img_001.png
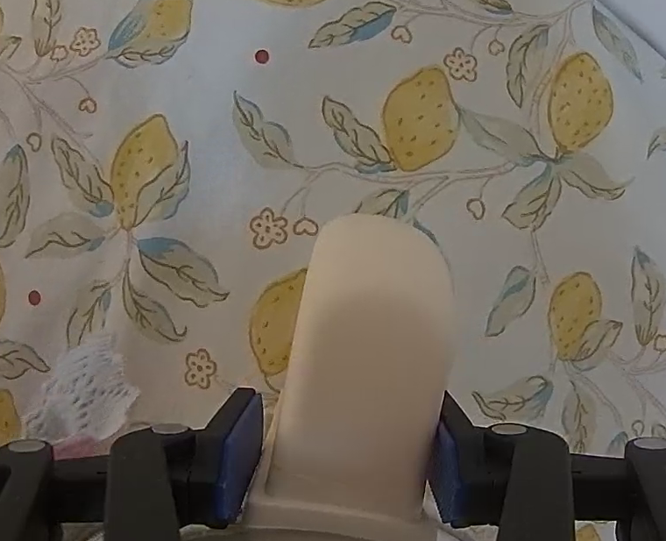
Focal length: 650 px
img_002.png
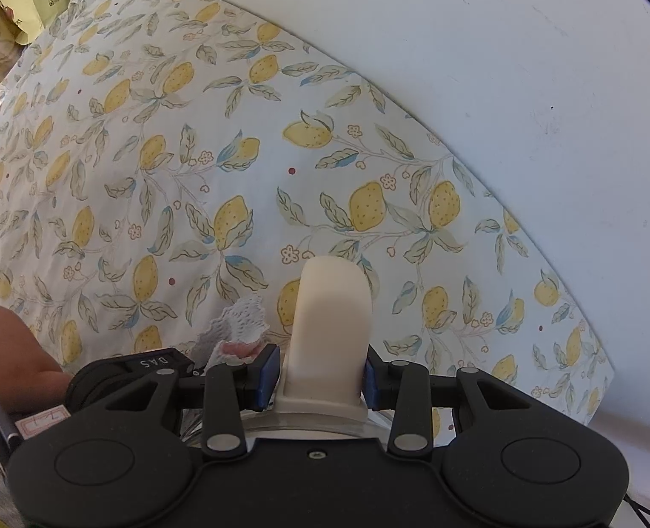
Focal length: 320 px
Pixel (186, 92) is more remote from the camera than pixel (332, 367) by 17.1 cm.
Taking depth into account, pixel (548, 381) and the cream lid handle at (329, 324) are 34.1 cm apart.
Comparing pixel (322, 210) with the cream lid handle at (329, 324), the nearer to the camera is the cream lid handle at (329, 324).
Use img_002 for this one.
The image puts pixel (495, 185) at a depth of 29.2 cm.
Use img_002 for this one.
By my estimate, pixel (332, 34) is 26.6 cm from the camera.
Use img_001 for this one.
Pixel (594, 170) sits 28.5 cm from the camera.
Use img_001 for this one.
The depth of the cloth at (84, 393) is 27.0 cm.
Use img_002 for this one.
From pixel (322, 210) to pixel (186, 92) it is 20.2 cm.
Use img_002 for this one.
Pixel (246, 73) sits 29.0 cm from the camera.
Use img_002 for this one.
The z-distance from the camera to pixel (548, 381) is 29.0 cm.
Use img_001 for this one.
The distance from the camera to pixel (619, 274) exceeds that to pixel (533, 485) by 20.6 cm.
